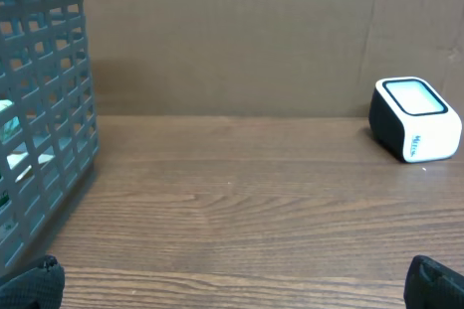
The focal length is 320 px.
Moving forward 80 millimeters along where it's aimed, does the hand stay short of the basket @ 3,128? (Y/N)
Y.
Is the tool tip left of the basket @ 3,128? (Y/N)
N.
